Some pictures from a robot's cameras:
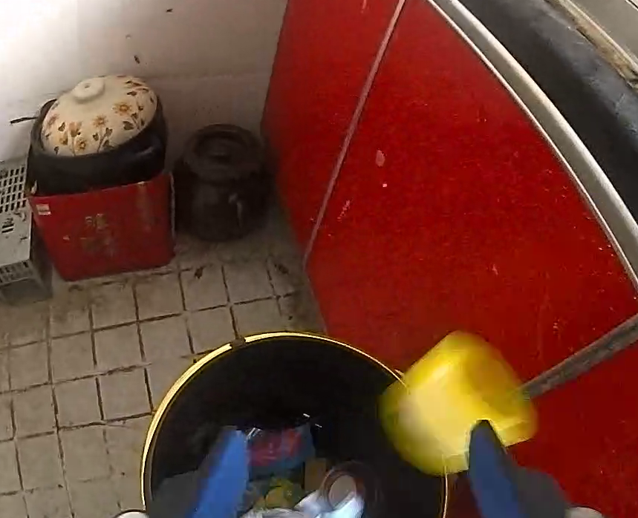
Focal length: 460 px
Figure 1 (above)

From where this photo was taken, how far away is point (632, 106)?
21.8 cm
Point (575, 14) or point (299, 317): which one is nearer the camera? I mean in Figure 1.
point (575, 14)
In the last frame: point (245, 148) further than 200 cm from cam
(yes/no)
no
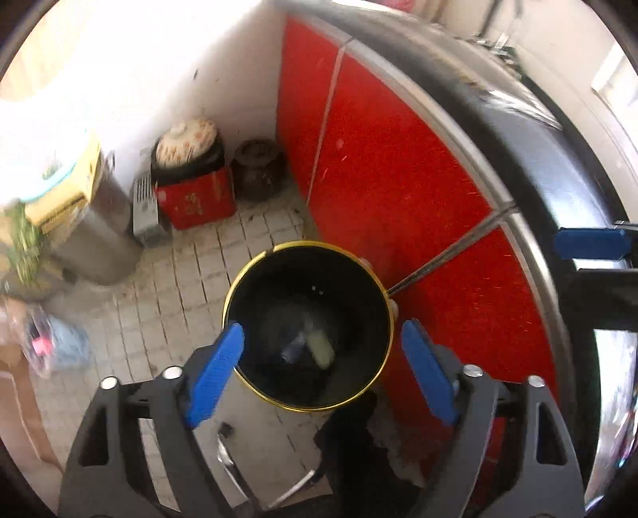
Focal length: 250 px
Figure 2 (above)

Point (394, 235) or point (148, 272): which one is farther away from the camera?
point (148, 272)
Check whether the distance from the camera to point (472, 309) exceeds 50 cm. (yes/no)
no
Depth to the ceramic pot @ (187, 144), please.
66.2 cm
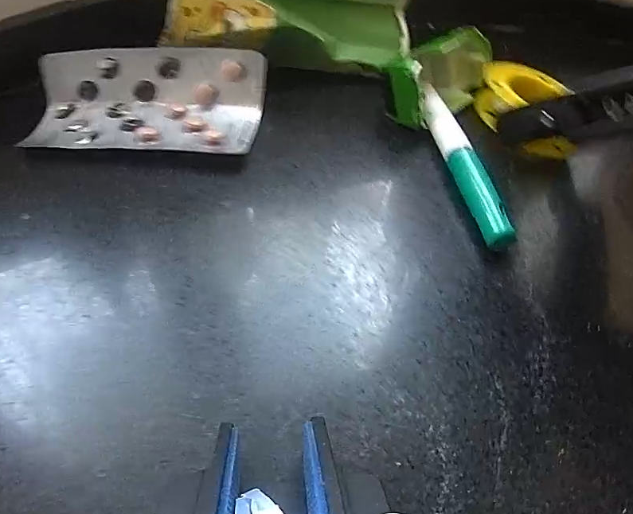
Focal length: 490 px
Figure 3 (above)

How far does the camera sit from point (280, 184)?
19.8 cm
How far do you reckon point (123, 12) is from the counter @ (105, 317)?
18.2 cm
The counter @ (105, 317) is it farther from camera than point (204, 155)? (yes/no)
no
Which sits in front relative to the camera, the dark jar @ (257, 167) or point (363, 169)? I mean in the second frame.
point (363, 169)
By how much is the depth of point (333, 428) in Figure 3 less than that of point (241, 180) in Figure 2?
69.4 cm
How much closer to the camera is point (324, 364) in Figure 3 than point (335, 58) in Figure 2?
22.1 cm
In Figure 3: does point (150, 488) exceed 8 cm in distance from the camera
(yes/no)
yes
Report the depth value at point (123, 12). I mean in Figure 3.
23.5 cm
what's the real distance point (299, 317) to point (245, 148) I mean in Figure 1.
37.9 cm
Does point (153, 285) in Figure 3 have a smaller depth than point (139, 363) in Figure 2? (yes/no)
yes
